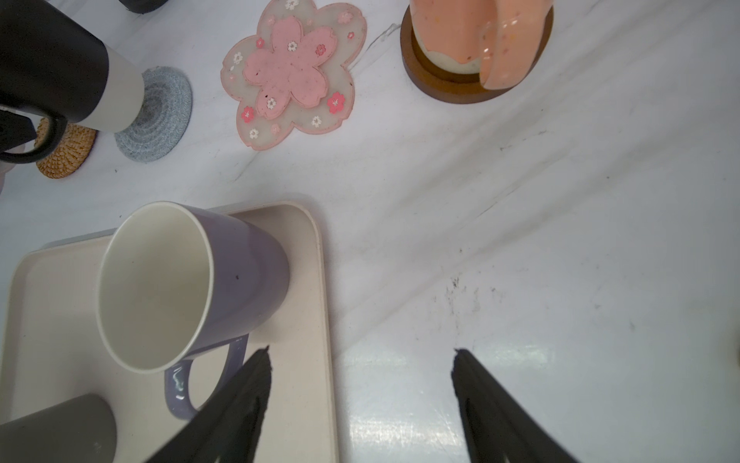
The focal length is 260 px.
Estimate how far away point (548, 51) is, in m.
0.191
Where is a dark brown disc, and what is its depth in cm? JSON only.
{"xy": [440, 86], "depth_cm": 19.8}
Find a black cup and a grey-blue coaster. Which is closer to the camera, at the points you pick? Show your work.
Black cup: at (60, 60), depth ≈ 19.2 cm
Grey-blue coaster: at (160, 116), depth ≈ 28.0 cm
Depths: 19.2 < 28.0
Closer: black cup
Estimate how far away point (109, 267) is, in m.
0.159
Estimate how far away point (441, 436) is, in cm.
17.4
